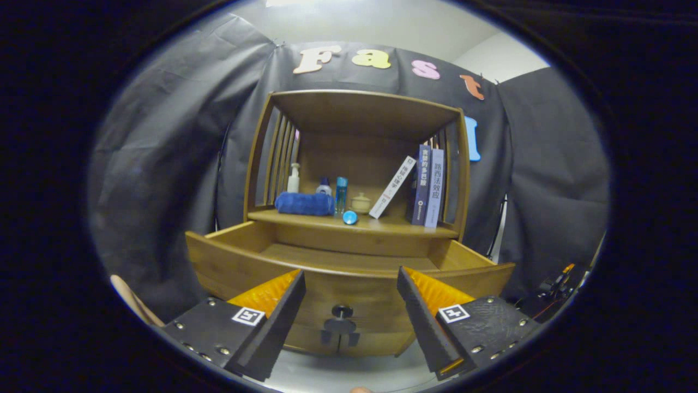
[request] Need depth of the rolled blue towel at (304, 203) from the camera. Use meters. Return JSON.
[reply] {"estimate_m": 0.474}
[request] Which of the white pump bottle at (294, 178) and pixel (336, 259) is at the greater distance from the camera? Return JSON.
[reply] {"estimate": "white pump bottle at (294, 178)"}
[request] Can you tell me which is farther away, the leaning white book at (392, 187) or pixel (248, 316)? Return JSON.
[reply] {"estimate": "leaning white book at (392, 187)"}
[request] From this vantage point, how far off is the small cream jar at (360, 202), in meters? Return JSON.
[reply] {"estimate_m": 0.600}
